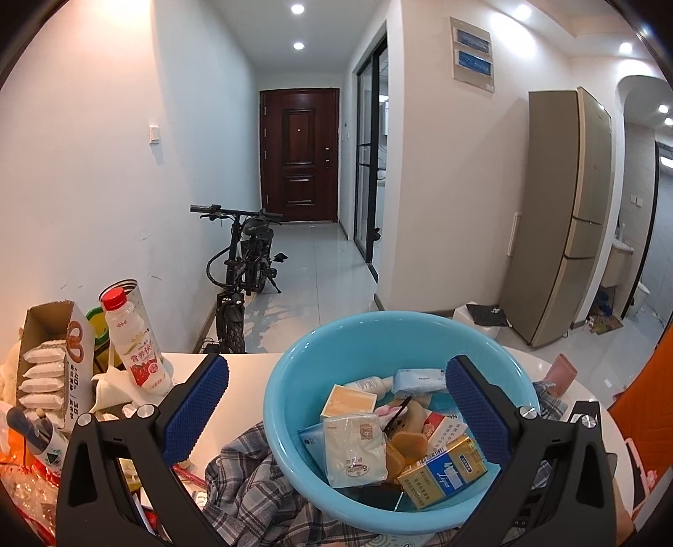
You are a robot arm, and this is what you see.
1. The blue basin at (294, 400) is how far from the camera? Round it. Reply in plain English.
From the lens, the blue basin at (294, 400) is about 0.26 m away.
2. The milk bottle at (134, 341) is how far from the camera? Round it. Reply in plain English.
From the lens, the milk bottle at (134, 341) is about 0.28 m away.
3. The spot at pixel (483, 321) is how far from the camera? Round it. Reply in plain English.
From the lens, the spot at pixel (483, 321) is about 1.40 m away.
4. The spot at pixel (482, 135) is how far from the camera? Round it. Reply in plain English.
From the lens, the spot at pixel (482, 135) is about 1.19 m away.
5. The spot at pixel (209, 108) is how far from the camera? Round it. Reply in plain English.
From the lens, the spot at pixel (209, 108) is about 1.41 m away.
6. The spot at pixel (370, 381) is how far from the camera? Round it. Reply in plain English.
From the lens, the spot at pixel (370, 381) is about 0.35 m away.
